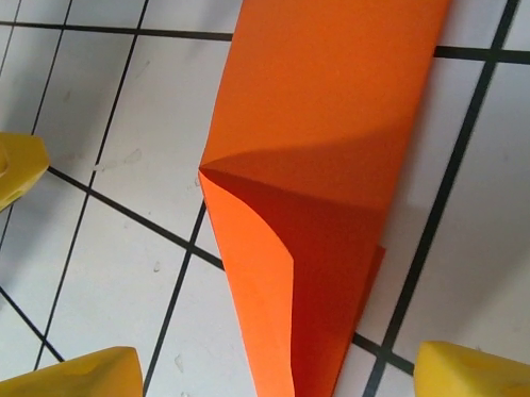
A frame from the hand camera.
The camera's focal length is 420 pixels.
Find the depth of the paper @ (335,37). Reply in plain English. It's roughly 163 millimeters from the lens.
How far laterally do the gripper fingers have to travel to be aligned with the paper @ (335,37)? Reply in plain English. Maybe 25 millimeters to the right.
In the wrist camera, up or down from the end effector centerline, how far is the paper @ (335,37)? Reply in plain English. 60 millimeters up.
